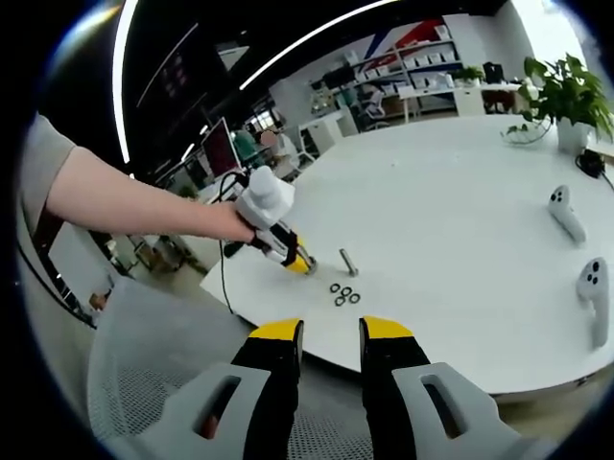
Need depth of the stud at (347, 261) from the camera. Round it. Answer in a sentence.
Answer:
The range from the camera to the stud at (347, 261) is 1 ft.
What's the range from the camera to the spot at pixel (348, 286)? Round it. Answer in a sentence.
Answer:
The distance from the camera to the spot at pixel (348, 286) is 1 ft.
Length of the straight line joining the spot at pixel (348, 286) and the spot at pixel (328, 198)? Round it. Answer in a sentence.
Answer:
distance from the spot at pixel (348, 286) to the spot at pixel (328, 198) is roughly 1 ft
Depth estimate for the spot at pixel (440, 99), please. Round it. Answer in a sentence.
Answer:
Measured from the camera, the spot at pixel (440, 99) is 12 ft away.
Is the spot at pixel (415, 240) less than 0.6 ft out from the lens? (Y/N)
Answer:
N
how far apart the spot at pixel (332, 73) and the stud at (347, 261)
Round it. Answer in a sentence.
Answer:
Going straight from the spot at pixel (332, 73) to the stud at (347, 261) covers 15 ft.
